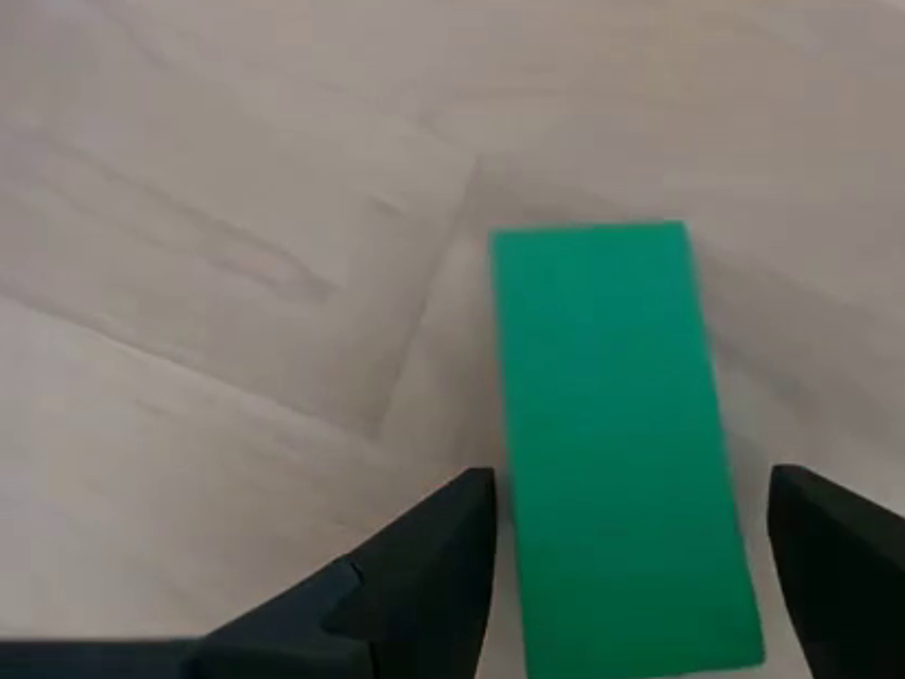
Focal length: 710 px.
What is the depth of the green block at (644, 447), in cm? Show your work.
Actual span ≈ 2.8 cm
Edge pixels: (508, 462), (724, 439)
Span in pixels = √((724 - 508)² + (462 - 439)²) = 217 px
Depth = focal length · actual span / span in pixels = 710 · 2.8 / 217 = 9.2 cm
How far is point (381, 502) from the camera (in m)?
0.105
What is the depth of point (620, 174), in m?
0.106
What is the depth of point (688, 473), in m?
0.092
